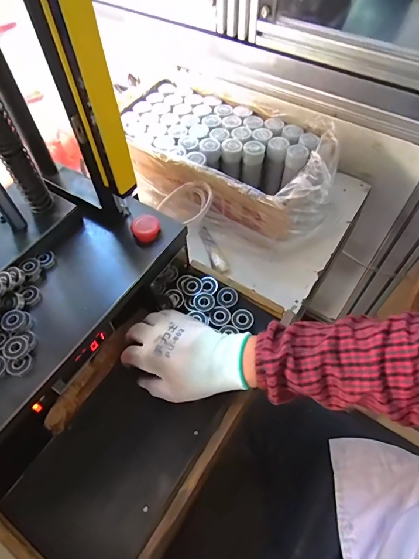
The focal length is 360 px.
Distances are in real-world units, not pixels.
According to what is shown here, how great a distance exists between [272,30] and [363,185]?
0.32 meters

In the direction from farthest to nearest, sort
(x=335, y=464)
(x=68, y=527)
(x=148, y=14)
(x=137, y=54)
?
(x=137, y=54), (x=148, y=14), (x=335, y=464), (x=68, y=527)

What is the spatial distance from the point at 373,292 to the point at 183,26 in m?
0.72

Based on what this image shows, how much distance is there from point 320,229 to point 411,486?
391mm

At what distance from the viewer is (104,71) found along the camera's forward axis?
32.1 centimetres

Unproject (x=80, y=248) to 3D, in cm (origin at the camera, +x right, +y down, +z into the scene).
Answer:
(-21.4, -5.2, 59.7)

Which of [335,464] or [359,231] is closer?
[335,464]

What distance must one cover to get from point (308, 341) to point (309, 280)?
22.1cm

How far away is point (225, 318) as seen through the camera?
0.52 metres

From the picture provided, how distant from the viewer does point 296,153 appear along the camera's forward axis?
0.58 meters

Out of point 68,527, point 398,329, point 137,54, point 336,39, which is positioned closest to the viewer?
point 398,329

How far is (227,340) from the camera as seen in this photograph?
42.4 centimetres

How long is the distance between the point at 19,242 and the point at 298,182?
39.2 cm

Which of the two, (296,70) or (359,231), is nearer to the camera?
(296,70)

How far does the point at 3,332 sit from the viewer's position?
15.82 inches

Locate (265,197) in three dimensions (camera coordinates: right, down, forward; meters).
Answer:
(0.082, -0.120, 0.526)

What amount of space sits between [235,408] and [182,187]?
0.36 m

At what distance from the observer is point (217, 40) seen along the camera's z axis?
2.217 ft

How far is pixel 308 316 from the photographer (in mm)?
1209

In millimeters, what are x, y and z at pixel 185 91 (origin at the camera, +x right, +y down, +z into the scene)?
(-46, -363, 695)

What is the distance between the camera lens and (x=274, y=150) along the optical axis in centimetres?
60.0

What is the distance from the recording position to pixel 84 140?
38.6cm

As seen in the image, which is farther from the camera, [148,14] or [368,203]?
[368,203]
